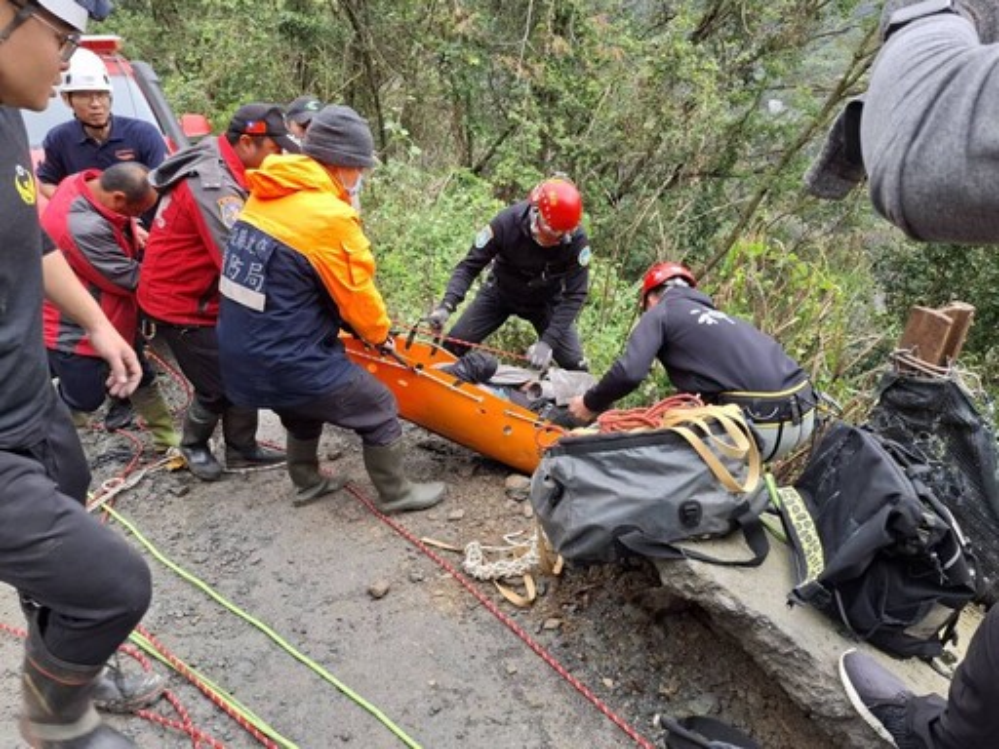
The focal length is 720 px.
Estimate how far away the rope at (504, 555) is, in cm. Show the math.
Endpoints: (461, 565), (538, 552)
True size ≈ 36.1 cm
Apparent size = √((538 − 461)² + (565 − 552)²) = 78 px
Depth = focal length × true size / apparent size = 720 × 36.1 / 78 = 333.2 cm
